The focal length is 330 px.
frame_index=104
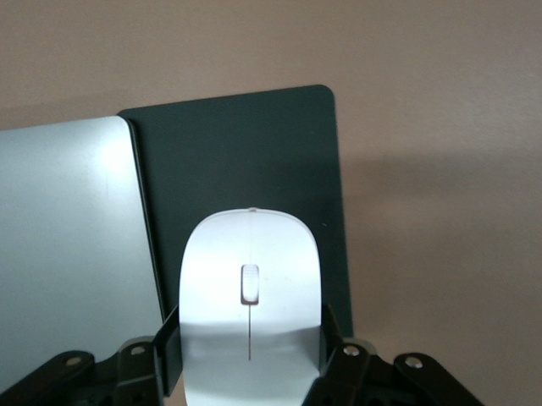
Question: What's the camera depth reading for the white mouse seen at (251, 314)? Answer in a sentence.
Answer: In this image, the depth of the white mouse seen at (251, 314) is roughly 12.9 cm.

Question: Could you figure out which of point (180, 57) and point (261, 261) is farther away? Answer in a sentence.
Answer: Between point (180, 57) and point (261, 261), the object deeper in the scene is point (180, 57).

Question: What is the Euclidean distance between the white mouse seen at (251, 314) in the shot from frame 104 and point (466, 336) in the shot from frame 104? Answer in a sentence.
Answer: distance from the white mouse seen at (251, 314) in the shot from frame 104 to point (466, 336) in the shot from frame 104 is roughly 21.2 cm

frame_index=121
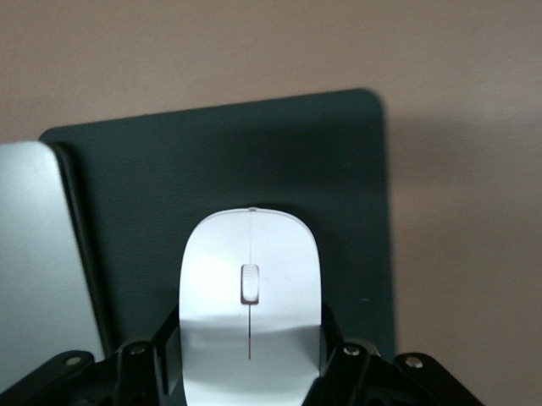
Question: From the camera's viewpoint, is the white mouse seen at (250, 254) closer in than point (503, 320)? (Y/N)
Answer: Y

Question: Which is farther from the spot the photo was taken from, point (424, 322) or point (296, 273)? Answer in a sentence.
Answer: Out of point (424, 322) and point (296, 273), the one further from the camera is point (424, 322).

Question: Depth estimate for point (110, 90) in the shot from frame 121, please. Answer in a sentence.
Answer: The z-distance from the camera to point (110, 90) in the shot from frame 121 is 15.0 cm.

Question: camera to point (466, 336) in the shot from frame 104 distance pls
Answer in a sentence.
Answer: Point (466, 336) in the shot from frame 104 lies at roughly 25.5 cm from the camera.

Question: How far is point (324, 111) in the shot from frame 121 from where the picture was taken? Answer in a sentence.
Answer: Looking through the camera, point (324, 111) in the shot from frame 121 is about 14.9 cm away.

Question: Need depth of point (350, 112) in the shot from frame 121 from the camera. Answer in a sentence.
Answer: Point (350, 112) in the shot from frame 121 sits 14.9 cm from the camera.

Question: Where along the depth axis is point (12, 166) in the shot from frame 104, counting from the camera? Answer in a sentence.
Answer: The photo places point (12, 166) in the shot from frame 104 at a depth of 23.9 cm.

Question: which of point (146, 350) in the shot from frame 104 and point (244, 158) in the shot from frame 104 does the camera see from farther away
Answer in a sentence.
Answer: Between point (146, 350) in the shot from frame 104 and point (244, 158) in the shot from frame 104, the one lying at greater depth is point (244, 158) in the shot from frame 104.

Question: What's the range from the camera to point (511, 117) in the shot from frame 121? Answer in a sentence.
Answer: The camera sees point (511, 117) in the shot from frame 121 at a depth of 14.9 cm.

